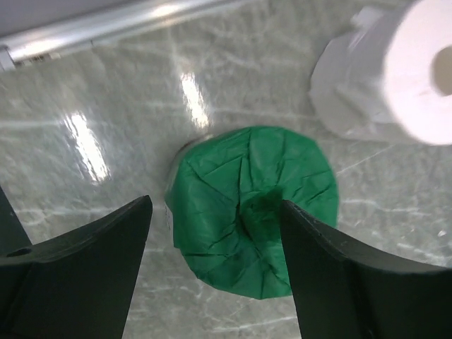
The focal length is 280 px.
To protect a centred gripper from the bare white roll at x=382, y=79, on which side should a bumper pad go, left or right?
Right.
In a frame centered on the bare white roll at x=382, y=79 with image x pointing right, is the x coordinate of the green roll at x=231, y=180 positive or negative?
Negative.
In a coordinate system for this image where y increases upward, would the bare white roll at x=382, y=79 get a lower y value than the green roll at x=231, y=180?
No.
